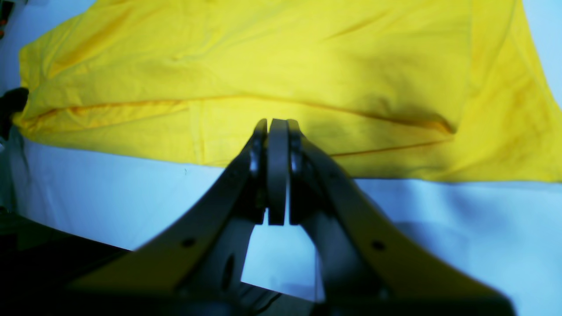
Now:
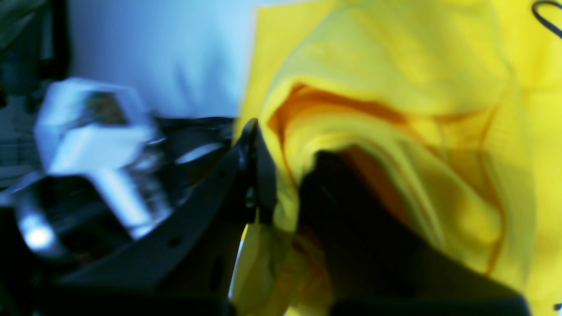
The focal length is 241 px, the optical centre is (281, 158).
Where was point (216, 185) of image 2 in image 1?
on the gripper
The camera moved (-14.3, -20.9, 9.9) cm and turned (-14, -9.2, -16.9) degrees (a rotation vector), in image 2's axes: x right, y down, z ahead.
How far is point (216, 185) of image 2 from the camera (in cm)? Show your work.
In image 1: it moves with the camera, so can't triangulate
Estimated depth ~ 7.9 cm
